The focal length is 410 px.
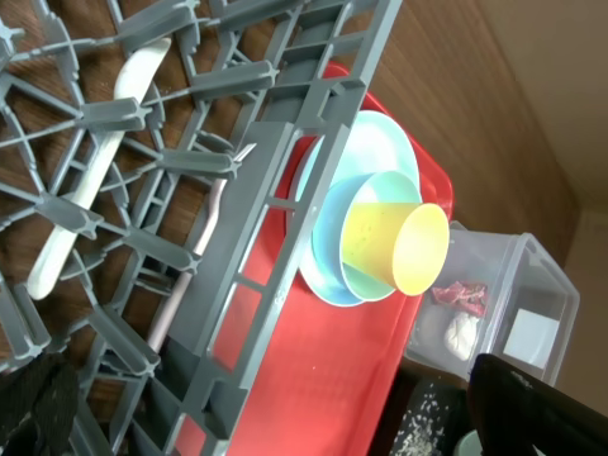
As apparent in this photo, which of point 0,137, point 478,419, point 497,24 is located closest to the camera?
point 478,419

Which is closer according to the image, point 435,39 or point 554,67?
point 435,39

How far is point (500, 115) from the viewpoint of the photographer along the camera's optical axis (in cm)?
60.3

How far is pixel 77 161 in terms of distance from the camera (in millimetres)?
220

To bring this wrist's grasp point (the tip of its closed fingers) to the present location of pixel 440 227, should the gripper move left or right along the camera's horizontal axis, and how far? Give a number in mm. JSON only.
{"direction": "right", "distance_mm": 120}

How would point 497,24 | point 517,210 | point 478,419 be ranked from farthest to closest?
point 517,210, point 497,24, point 478,419

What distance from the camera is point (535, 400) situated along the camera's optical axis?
0.075 meters

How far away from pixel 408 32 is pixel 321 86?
217 mm

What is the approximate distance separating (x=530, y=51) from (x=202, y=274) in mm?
538

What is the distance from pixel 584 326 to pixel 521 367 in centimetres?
29.3

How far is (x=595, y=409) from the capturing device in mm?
817

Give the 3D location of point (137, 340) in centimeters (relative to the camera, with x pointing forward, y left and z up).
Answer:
(23.3, 9.7, -6.6)

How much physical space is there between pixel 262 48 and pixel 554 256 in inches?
32.08

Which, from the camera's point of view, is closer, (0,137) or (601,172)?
(0,137)

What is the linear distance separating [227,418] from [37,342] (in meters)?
0.113

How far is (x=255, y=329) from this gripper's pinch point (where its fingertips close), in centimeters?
13.2

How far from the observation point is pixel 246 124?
0.295 meters

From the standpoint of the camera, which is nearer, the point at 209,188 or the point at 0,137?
the point at 0,137

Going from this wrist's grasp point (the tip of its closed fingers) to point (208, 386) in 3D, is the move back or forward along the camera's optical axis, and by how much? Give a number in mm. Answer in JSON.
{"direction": "forward", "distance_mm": 140}

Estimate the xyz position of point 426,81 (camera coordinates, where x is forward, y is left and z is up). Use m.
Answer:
(0.464, -0.134, 0.162)

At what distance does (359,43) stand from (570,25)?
389mm

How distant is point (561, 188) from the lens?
841 mm

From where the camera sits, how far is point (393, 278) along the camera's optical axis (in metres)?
0.326

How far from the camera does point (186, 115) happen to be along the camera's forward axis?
27.2 centimetres

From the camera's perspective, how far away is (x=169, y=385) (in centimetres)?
25.7

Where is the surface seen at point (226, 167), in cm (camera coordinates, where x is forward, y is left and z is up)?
(21.9, 4.2, 3.2)

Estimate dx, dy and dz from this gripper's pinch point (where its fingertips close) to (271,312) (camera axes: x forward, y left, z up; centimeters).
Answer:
(12.8, 1.0, -1.2)
